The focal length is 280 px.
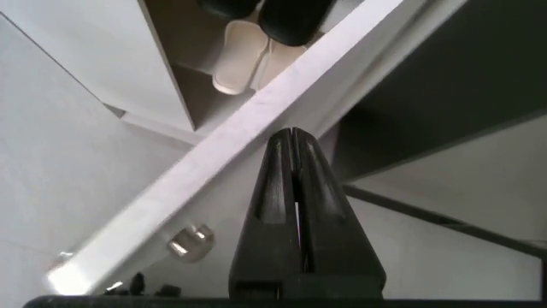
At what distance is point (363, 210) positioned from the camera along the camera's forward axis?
3.079 feet

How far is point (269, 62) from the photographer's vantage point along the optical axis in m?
0.611

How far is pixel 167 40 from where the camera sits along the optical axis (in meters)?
0.605

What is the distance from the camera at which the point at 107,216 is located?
0.840m

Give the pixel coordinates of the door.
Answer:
[256,162]

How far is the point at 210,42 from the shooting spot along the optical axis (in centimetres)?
61.5

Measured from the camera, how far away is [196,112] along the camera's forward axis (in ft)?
2.591
